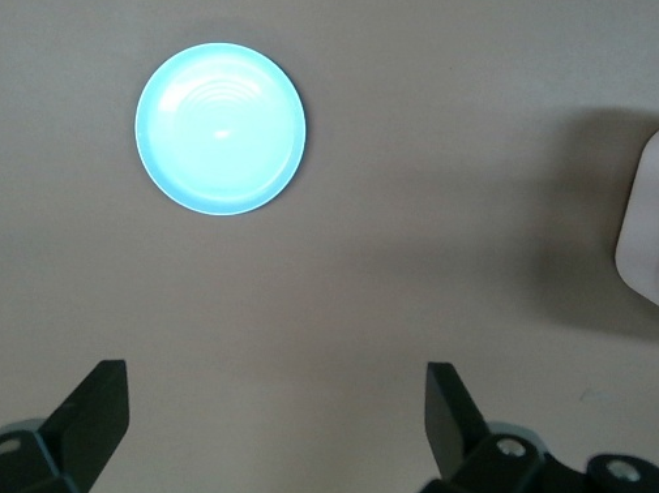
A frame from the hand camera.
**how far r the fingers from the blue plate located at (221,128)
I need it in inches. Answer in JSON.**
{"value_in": 16.9}

